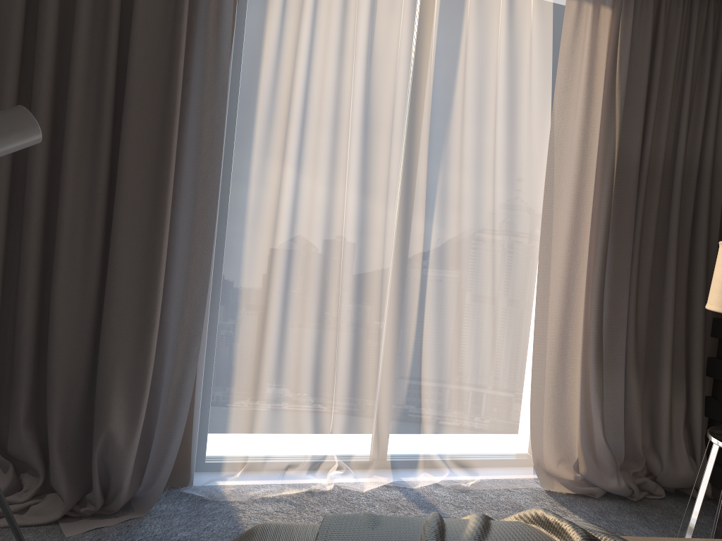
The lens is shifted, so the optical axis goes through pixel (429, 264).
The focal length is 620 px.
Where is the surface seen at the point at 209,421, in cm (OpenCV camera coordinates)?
(-91, 65, 256)

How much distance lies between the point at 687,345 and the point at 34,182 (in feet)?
9.73

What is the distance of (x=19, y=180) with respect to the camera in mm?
2259

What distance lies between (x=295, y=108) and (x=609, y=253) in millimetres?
1613

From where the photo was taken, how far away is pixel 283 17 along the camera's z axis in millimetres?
2497

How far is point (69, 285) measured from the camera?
2.23 m

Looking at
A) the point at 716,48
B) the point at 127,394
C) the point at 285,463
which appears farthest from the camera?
the point at 716,48

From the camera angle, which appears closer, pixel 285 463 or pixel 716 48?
pixel 285 463

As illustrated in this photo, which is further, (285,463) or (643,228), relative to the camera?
(643,228)

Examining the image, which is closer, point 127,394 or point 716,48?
point 127,394

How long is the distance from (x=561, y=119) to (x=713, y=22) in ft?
3.26

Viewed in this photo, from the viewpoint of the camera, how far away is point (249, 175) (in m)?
2.53

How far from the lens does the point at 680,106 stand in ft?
10.3

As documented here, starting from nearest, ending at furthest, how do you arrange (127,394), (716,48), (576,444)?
(127,394)
(576,444)
(716,48)

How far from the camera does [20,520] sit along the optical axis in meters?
2.14

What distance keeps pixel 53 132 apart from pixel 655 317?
9.04 feet

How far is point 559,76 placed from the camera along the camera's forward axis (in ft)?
9.50

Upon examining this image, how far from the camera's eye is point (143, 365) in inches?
89.6

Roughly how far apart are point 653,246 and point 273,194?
6.00 ft

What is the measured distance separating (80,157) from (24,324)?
0.62 meters

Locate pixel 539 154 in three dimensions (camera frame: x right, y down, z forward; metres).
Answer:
(0.52, -0.52, 2.94)

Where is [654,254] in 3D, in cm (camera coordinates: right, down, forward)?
(115, -5, 316)

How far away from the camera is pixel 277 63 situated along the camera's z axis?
2.51m
